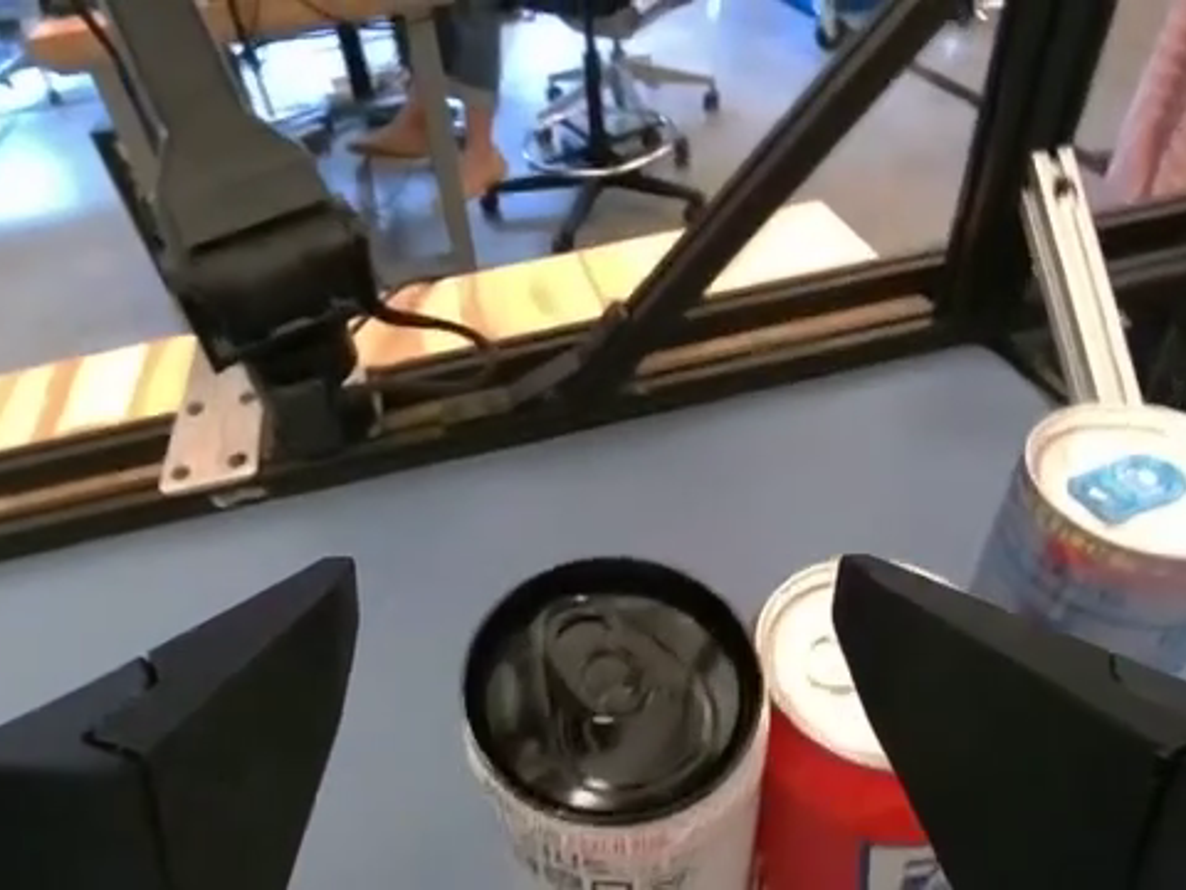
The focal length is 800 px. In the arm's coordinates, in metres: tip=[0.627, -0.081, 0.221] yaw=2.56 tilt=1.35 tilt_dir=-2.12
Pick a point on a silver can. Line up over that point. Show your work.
Silver can: at (616, 718)
Where the gripper would land: (620, 771)
Gap right in the picture ≈ 0.001 m
Gap up in the picture ≈ 0.009 m
Picture right, in the arm's axes = (cos(yaw), sin(yaw)) = (cos(2.56), sin(2.56)) = (-0.836, 0.549)
Picture up, in the arm's axes = (-sin(yaw), cos(yaw)) = (-0.549, -0.836)
Move = gap right × picture right + gap up × picture up = 0.001 × (-0.836, 0.549) + 0.009 × (-0.549, -0.836) = (-0.006, -0.007) m
Target = tip + move = (0.627, -0.081) + (-0.006, -0.007) = (0.621, -0.088) m
Length of the move = √((-0.006)² + (-0.007)²) = 0.009 m
Lined up before moving (within 0.02 m)? 0.009 < 0.02, so yes
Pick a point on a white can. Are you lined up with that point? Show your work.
White can: at (1120, 535)
Where the gripper would land: (620, 771)
Gap right in the picture ≈ 0.116 m
Gap up in the picture ≈ 0.055 m
Picture right, in the arm's axes = (cos(yaw), sin(yaw)) = (cos(2.56), sin(2.56)) = (-0.836, 0.549)
Picture up, in the arm's axes = (-sin(yaw), cos(yaw)) = (-0.549, -0.836)
Move = gap right × picture right + gap up × picture up = 0.116 × (-0.836, 0.549) + 0.055 × (-0.549, -0.836) = (-0.127, 0.018) m
Target = tip + move = (0.627, -0.081) + (-0.127, 0.018) = (0.500, -0.063) m
Length of the move = √((-0.127)² + 0.018²) = 0.128 m
Lined up (within 0.02 m)? 0.128 ≥ 0.02, so no
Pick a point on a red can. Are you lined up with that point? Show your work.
Red can: at (838, 740)
Where the gripper would land: (620, 771)
Gap right in the picture ≈ 0.044 m
Gap up in the picture ≈ 0.022 m
Picture right, in the arm's axes = (cos(yaw), sin(yaw)) = (cos(2.56), sin(2.56)) = (-0.836, 0.549)
Picture up, in the arm's axes = (-sin(yaw), cos(yaw)) = (-0.549, -0.836)
Move = gap right × picture right + gap up × picture up = 0.044 × (-0.836, 0.549) + 0.022 × (-0.549, -0.836) = (-0.049, 0.006) m
Target = tip + move = (0.627, -0.081) + (-0.049, 0.006) = (0.578, -0.075) m
Length of the move = √((-0.049)² + 0.006²) = 0.049 m
Lined up (within 0.02 m)? 0.049 ≥ 0.02, so no
